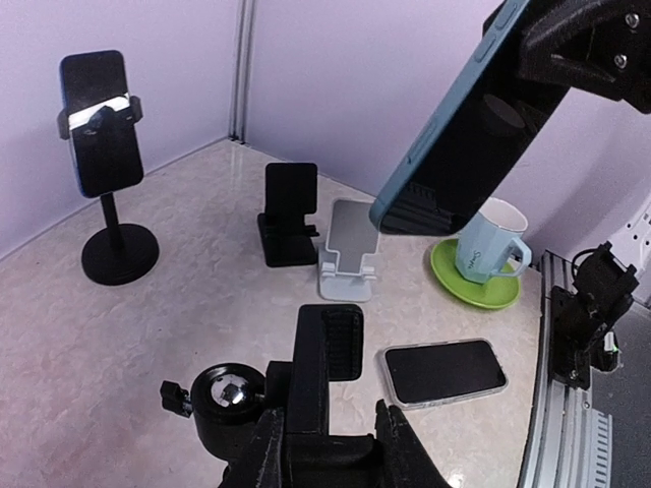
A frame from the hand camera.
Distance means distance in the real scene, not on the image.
Q: How far would I have to move to get from pixel (x=534, y=347) to pixel (x=191, y=294) in a straight line? Tell me briefly.
A: About 45.7 centimeters, straight-line.
Q: Determine whether pixel (x=412, y=456) is positioned farther from the camera than pixel (x=620, y=337). True or false?
A: False
Q: Which object has the greater depth, pixel (x=166, y=29) or pixel (x=191, y=294)? Answer in a sentence.
A: That would be pixel (x=166, y=29).
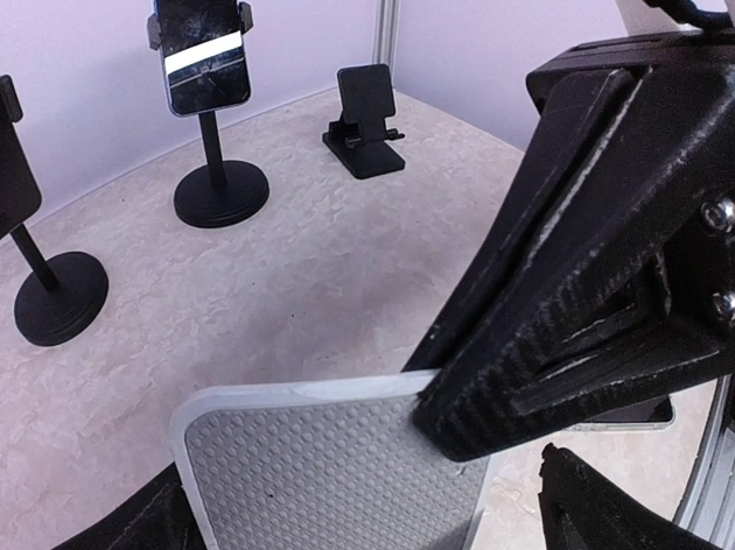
Q: How far would I have to move to get from pixel (x=42, y=58) to pixel (x=462, y=537) in a straight line? Tell me briefly.
A: About 56.6 centimeters, straight-line.
Q: Determine whether pixel (x=218, y=376) is positioned farther from the camera than pixel (x=208, y=216). True or false?
A: False
Q: Which object has the greater depth, pixel (x=695, y=389) or pixel (x=420, y=202)? Answer in a sentence.
A: That would be pixel (x=420, y=202).
